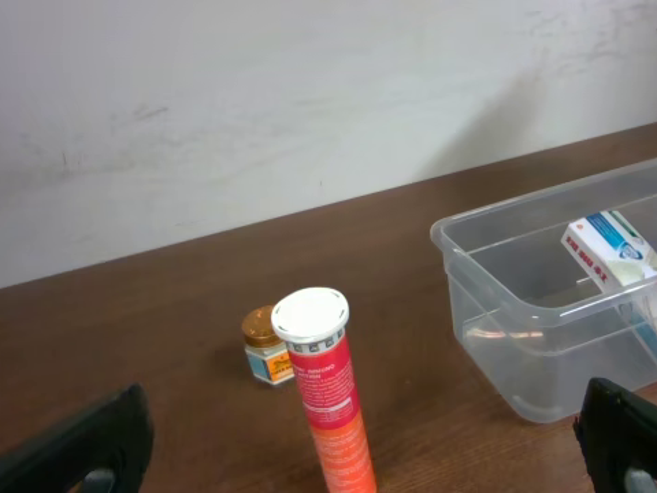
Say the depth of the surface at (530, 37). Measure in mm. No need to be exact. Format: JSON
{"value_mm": 614}
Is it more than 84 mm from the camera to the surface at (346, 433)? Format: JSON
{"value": true}
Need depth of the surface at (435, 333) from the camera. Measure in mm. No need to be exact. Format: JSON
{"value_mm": 368}
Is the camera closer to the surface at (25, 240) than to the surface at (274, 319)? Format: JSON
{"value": false}
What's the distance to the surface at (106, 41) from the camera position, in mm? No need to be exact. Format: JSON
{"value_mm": 513}
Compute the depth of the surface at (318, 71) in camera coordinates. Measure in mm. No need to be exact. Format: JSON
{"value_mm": 574}
